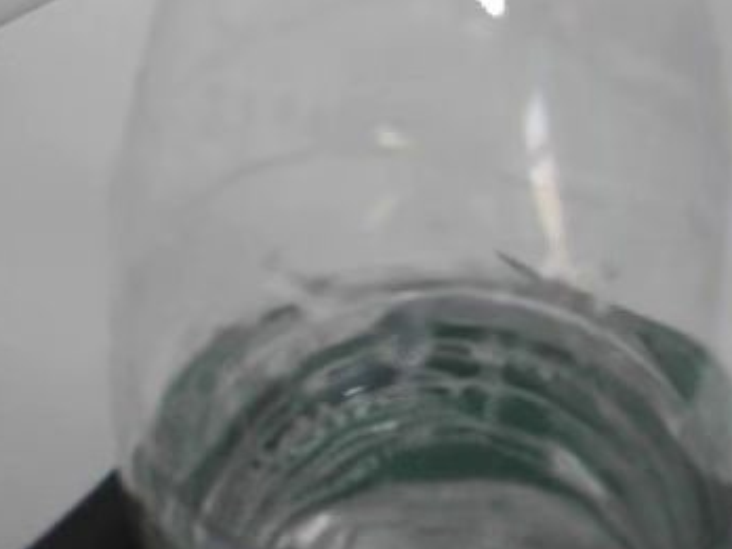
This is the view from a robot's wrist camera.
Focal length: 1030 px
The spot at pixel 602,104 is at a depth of 34 centimetres.
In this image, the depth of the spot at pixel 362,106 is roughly 35 centimetres.
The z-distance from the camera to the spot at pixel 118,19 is 44 centimetres.
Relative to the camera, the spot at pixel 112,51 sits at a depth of 41 centimetres.
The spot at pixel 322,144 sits 33 centimetres from the camera.
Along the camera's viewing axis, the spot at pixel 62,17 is 44 centimetres out.
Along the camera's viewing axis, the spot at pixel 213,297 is 27 centimetres out.
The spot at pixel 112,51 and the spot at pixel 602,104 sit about 19 centimetres from each other.
